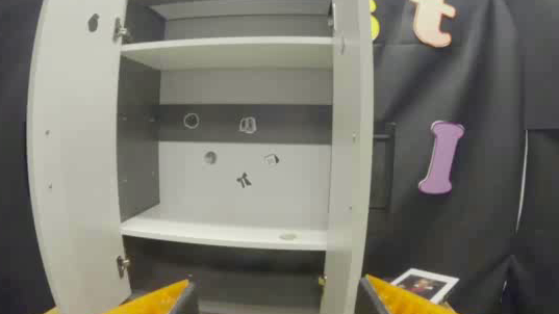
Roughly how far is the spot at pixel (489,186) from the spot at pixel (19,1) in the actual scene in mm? 1828 mm
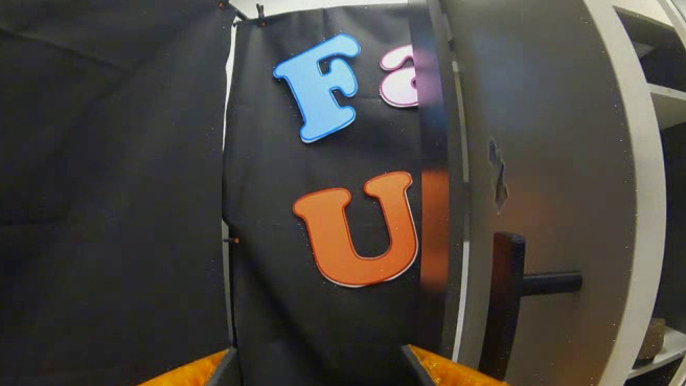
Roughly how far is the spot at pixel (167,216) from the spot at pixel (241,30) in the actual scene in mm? 722 mm
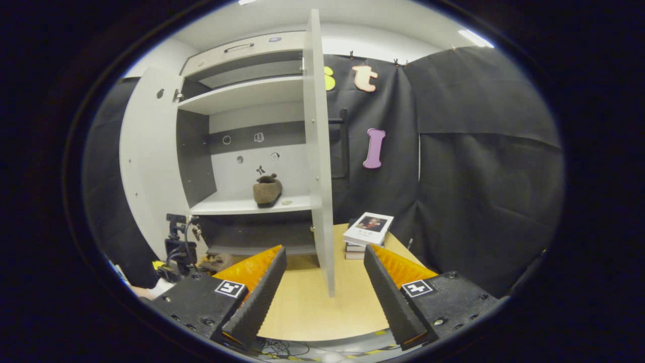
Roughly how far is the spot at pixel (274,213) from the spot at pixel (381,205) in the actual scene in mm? 734 mm
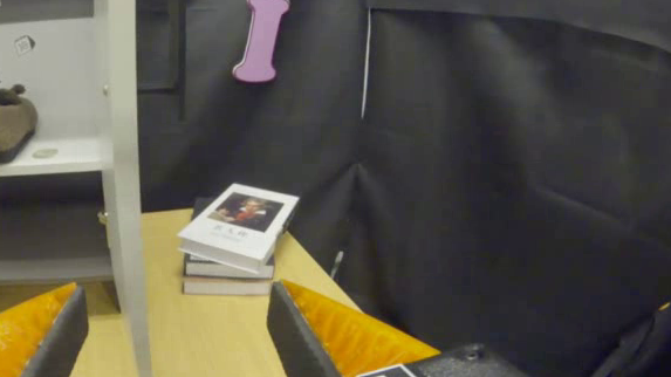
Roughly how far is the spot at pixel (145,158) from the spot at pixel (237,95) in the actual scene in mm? 319 mm
